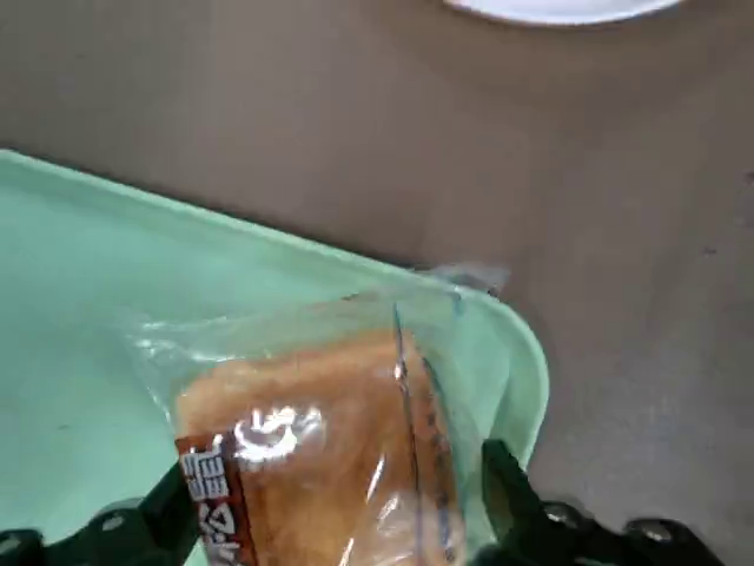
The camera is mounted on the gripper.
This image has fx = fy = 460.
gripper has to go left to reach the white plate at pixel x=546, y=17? No.
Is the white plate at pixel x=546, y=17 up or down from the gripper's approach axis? up
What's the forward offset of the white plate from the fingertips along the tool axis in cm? 0.8
